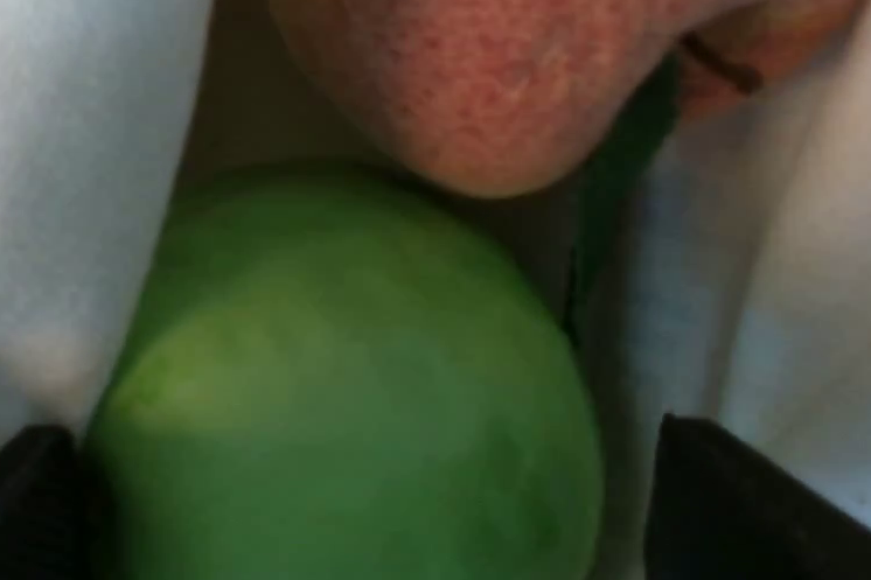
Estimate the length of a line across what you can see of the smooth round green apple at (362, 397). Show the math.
True size ≈ 5.3 cm
Edge pixels: (105, 397), (586, 397)
Apparent size = 586 - 105 = 481 px
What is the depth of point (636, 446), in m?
0.144
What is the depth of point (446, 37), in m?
0.105
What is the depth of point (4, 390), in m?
0.102
